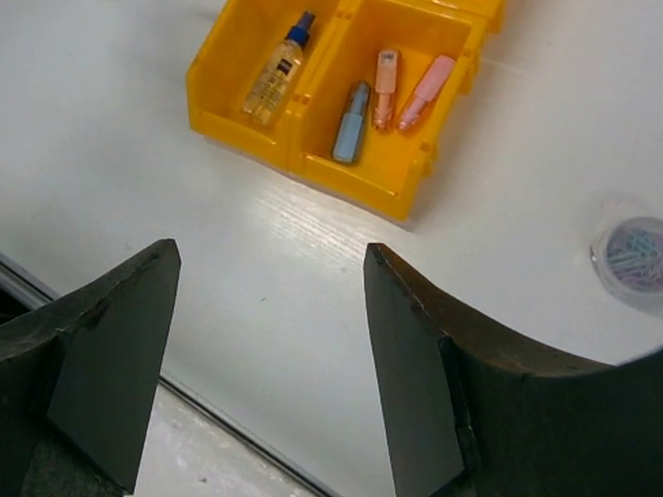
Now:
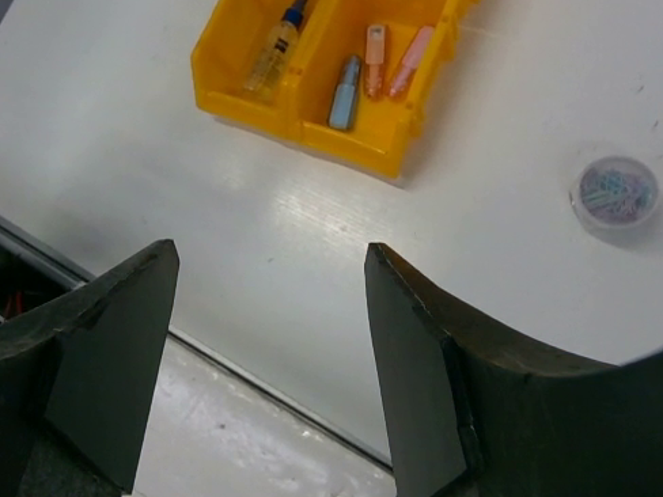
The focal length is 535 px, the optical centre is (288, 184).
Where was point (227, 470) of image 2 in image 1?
out of view
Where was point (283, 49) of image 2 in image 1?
[286, 71]
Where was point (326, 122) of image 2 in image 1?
[330, 155]
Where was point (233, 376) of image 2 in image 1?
[217, 425]
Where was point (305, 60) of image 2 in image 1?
[311, 88]
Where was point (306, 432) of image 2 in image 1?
[295, 492]
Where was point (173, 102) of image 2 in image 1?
[164, 119]
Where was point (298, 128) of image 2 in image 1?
[300, 160]
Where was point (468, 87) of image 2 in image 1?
[484, 124]
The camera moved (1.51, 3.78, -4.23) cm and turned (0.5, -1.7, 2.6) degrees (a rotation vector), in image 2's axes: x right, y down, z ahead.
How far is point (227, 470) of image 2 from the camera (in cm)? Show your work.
In image 1: out of view, so can't triangulate
Estimated depth ≈ 51.2 cm
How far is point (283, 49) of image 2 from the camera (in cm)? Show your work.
In image 1: (286, 71)
Lens distortion: small
Without the rotation = (286, 71) rotated by (-0.5, 1.7, -2.6) degrees = (297, 76)
Disparity in y = 76 − 49 = 27 px
Pixels from centre = 76 − 184 = -108 px
Depth = (focal length × move down − pixels from centre × move ahead) / disparity = (535 × 3.78 − (-108) × (-4.23)) / 27 = (2022.3 − 456.84) / 27 = 1565.46 / 27 = 58.0 cm
